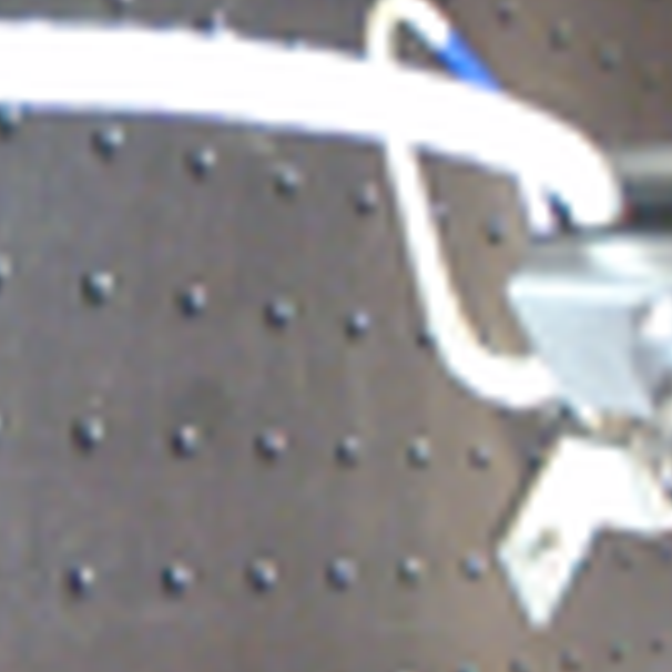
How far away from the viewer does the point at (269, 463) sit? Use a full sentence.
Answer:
From the viewpoint of this photo, the point at (269, 463) is 26.5 centimetres away.
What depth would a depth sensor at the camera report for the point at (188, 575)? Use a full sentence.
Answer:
The point at (188, 575) has a depth from the camera of 25.3 centimetres.
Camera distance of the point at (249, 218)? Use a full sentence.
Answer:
Seen from the camera, the point at (249, 218) lies at a depth of 25.9 centimetres.
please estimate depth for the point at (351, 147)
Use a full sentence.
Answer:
Measured from the camera, the point at (351, 147) is 27.8 centimetres away.
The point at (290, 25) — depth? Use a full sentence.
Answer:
The distance between the lens and the point at (290, 25) is 26.5 centimetres.
